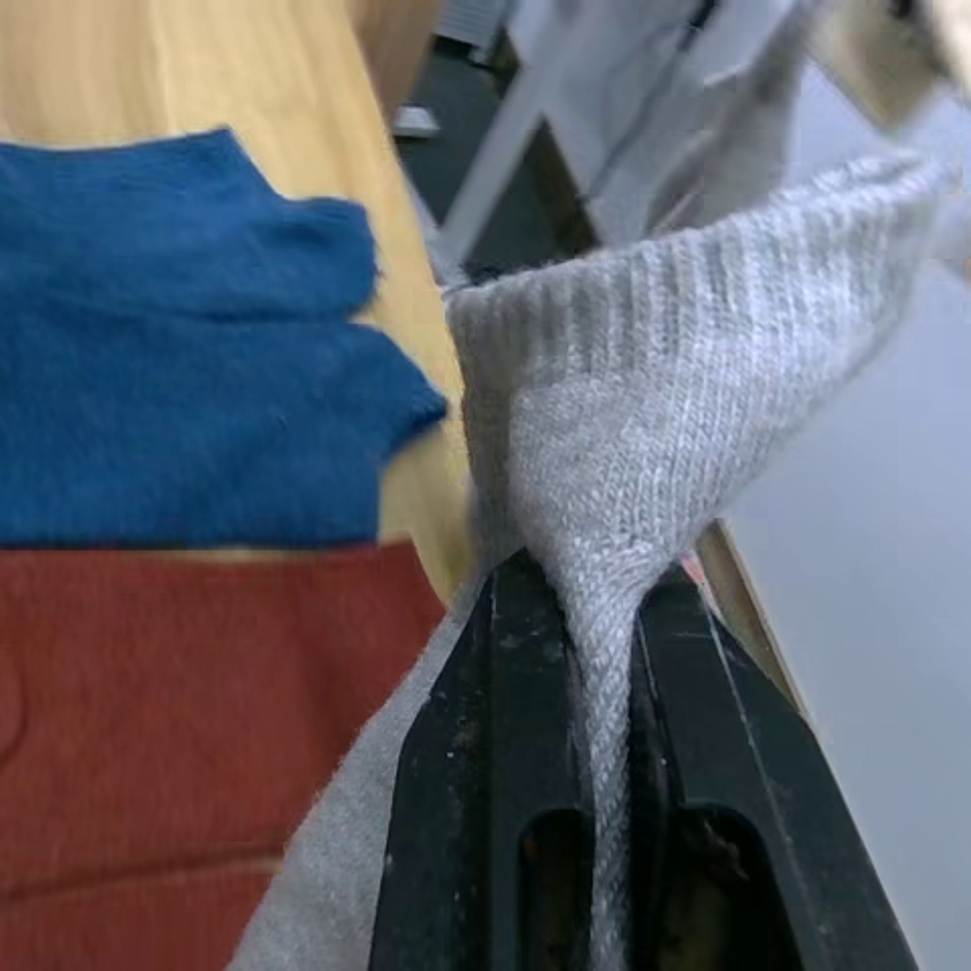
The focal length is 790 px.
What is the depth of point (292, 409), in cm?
28.5
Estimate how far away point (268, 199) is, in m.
0.336
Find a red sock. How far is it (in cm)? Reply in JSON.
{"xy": [85, 717], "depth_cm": 20.1}
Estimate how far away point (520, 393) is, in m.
0.086
